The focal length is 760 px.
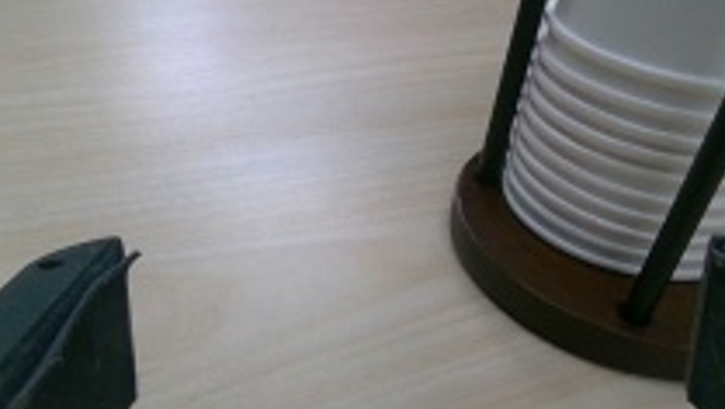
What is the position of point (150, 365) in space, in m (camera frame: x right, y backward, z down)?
(-0.048, -0.169, 0.037)

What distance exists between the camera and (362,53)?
0.330 meters

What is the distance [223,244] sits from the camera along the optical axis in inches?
8.22

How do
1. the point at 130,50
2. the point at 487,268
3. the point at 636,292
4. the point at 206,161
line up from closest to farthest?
the point at 636,292, the point at 487,268, the point at 206,161, the point at 130,50

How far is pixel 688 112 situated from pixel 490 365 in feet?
0.239

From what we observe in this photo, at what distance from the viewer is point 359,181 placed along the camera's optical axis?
0.799 ft

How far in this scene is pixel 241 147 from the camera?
254mm

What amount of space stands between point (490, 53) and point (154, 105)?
0.509ft

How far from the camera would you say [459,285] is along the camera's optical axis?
0.204 m

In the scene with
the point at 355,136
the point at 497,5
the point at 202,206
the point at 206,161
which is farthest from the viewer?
the point at 497,5

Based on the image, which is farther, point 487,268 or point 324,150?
point 324,150

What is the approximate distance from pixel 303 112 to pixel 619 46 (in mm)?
133

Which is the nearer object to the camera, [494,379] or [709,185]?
[709,185]

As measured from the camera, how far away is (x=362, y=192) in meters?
0.239

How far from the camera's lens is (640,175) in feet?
0.594

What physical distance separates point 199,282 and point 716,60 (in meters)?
0.132

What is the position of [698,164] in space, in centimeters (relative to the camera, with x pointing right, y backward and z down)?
(6.8, -15.4, -0.8)

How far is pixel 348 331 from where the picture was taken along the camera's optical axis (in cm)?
18.5

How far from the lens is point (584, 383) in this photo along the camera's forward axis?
0.586 ft

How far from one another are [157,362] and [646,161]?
0.123 meters

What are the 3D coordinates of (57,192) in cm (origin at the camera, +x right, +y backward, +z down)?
(-9.1, -22.1, -0.4)

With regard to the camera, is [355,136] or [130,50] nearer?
[355,136]

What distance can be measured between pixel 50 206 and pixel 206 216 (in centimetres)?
4.5
